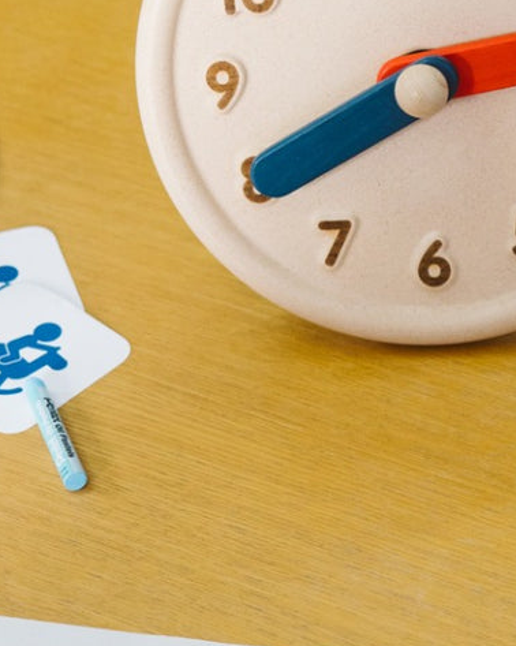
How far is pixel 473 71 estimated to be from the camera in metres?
0.87

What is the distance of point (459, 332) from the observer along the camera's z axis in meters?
0.91

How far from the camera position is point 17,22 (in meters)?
1.16

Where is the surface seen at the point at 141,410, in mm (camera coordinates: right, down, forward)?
(-54, 41, 908)

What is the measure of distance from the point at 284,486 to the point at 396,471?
0.05 meters

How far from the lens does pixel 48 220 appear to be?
3.36ft

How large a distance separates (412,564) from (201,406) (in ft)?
0.48

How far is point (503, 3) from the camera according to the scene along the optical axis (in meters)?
0.87

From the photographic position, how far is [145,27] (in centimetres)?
89

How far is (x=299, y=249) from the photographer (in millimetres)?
919

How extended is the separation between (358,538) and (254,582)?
0.16 feet

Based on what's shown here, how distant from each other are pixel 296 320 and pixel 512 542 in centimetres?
19

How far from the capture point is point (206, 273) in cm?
98

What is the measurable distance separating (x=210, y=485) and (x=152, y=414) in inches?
2.3

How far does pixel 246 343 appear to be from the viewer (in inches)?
37.0

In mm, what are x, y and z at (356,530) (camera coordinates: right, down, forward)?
(43, 89, 834)

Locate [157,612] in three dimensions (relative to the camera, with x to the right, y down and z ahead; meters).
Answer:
(-0.04, 0.12, 0.81)

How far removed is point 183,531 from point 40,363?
0.14 meters
